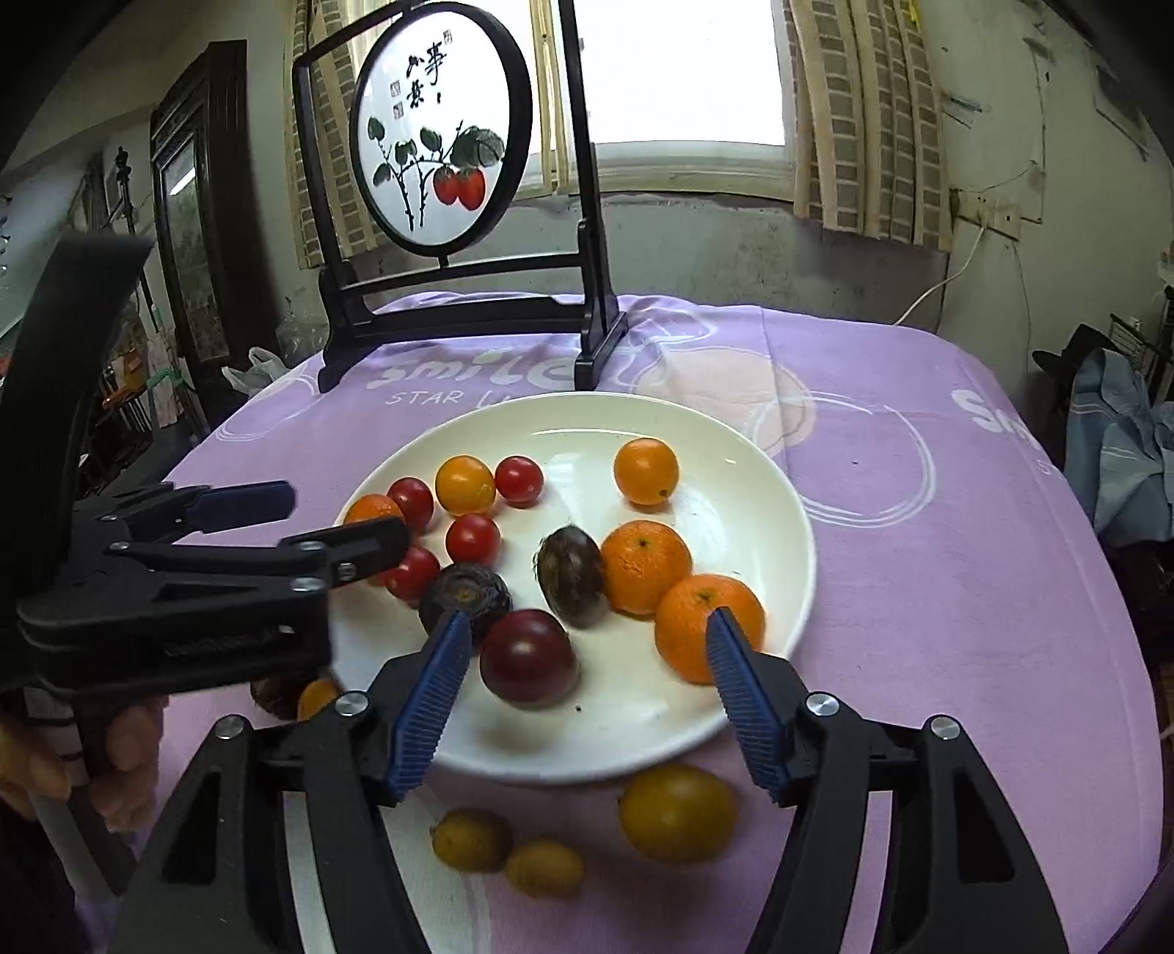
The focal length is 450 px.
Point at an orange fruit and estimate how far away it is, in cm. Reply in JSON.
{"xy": [646, 558], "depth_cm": 19.3}
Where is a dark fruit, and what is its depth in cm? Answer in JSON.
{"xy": [527, 657], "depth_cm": 15.8}
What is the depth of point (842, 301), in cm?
84.5
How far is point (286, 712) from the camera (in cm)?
17.2
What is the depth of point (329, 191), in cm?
81.5
